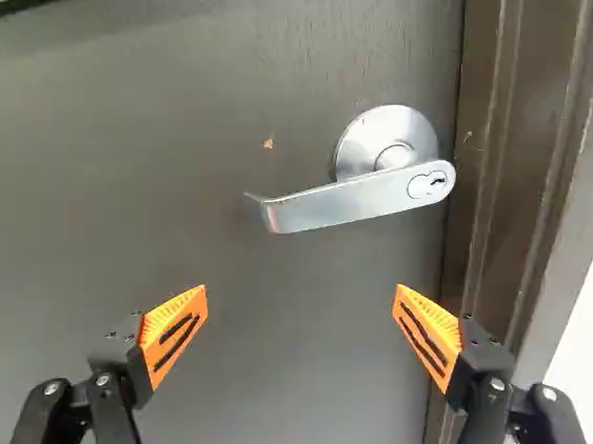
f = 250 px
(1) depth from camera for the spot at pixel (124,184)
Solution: 19.5 cm
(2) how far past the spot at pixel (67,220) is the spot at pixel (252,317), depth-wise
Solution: 5.2 cm
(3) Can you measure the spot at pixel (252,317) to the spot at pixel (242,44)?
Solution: 23.0 cm
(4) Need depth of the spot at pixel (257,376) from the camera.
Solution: 28.6 cm
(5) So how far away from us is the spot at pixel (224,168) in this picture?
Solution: 19.8 cm
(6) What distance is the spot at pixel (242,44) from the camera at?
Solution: 17.2 cm
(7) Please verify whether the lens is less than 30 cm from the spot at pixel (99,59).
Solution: yes
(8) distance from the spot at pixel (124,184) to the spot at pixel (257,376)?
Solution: 24.5 cm
